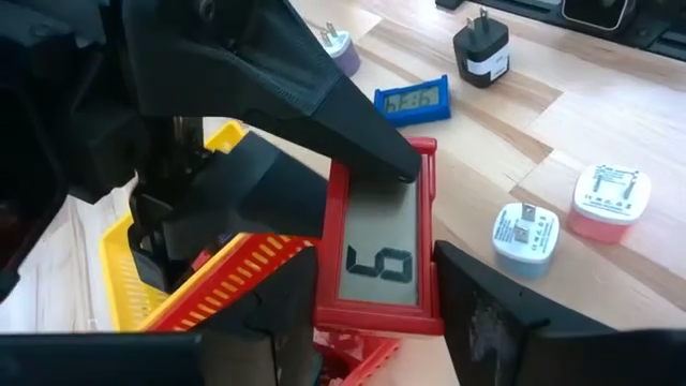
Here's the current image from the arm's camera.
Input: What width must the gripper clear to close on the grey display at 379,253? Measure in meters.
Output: About 0.021 m, judging by the image.
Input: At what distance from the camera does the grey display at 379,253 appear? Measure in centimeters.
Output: Depth: 10.0 cm.
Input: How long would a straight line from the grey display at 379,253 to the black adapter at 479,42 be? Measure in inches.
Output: Around 8.7 in, point to point.
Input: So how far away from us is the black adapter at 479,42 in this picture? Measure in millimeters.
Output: Looks like 254 mm.
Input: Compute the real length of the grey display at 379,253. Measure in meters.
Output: I'd put the grey display at 379,253 at 0.036 m.
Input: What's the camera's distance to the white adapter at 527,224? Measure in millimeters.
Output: Its depth is about 180 mm.
